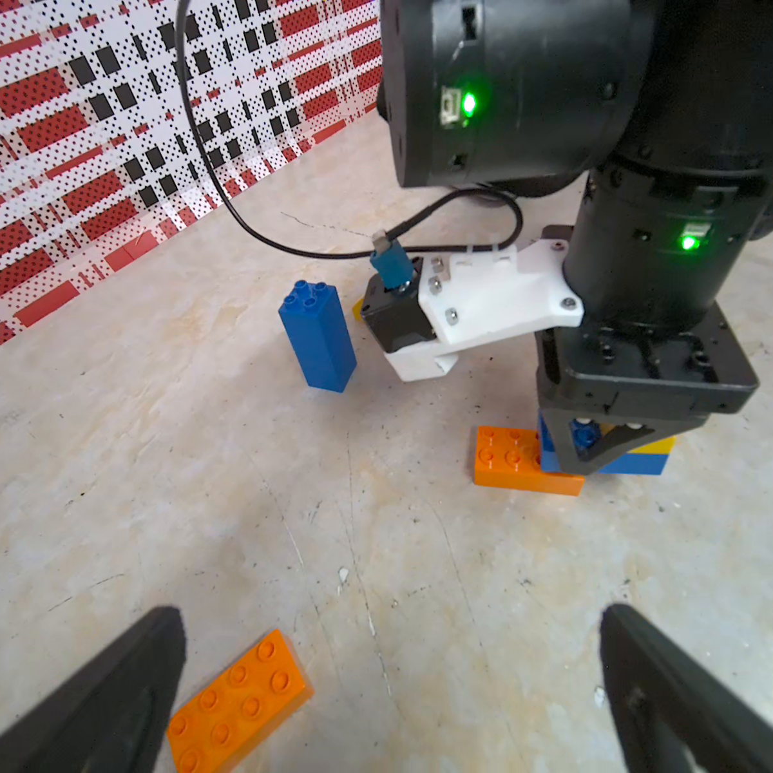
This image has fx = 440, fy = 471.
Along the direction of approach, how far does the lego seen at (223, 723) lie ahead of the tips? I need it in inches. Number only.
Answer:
2.0
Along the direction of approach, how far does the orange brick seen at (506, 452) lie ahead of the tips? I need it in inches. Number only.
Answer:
6.4
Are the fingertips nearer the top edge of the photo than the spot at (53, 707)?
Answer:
yes
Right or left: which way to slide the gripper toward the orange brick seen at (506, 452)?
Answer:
right
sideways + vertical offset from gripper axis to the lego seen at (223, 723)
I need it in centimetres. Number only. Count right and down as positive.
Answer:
(-7.6, 13.6)
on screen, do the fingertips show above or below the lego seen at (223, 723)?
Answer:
above
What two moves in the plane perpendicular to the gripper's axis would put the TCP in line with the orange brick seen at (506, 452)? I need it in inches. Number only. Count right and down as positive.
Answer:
(3.0, 2.8)
